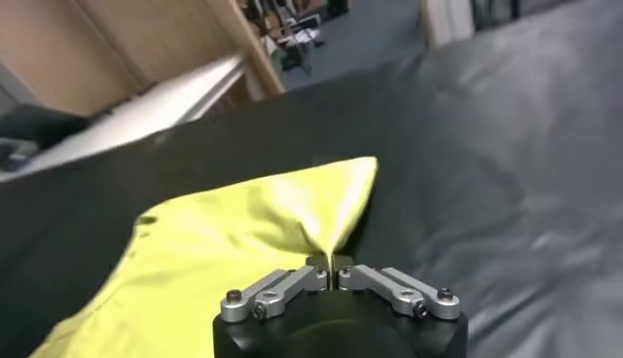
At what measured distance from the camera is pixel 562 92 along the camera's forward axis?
28.5 centimetres

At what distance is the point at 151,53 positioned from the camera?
154.1cm

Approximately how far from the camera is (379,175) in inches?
12.06

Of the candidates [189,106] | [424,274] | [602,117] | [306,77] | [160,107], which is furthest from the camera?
[306,77]

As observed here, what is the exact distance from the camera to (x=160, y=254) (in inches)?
12.71

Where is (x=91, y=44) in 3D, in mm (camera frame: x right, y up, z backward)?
(-1330, 847, -1909)

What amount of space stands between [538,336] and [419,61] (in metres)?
0.391

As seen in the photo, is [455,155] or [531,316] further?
[455,155]

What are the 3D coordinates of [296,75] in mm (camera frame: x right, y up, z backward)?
(-180, 1175, -3430)

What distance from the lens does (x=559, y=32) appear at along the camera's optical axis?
35.9 cm

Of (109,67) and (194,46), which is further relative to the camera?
(109,67)

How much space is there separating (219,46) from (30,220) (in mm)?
1087

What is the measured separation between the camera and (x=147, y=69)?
1.591 m

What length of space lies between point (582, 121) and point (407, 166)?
0.138m

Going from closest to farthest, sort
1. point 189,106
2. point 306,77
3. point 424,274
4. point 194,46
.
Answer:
point 424,274 → point 189,106 → point 194,46 → point 306,77

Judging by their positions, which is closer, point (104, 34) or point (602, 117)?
point (602, 117)

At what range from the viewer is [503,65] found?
1.167 ft

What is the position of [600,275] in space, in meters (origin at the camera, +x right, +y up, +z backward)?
(0.150, -0.047, -0.166)

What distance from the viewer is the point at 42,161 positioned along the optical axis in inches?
48.49

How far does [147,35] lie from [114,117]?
0.470m

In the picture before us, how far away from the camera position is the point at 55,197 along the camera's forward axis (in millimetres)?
743

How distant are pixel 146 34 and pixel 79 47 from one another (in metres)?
0.722

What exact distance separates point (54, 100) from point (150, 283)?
7.101 feet
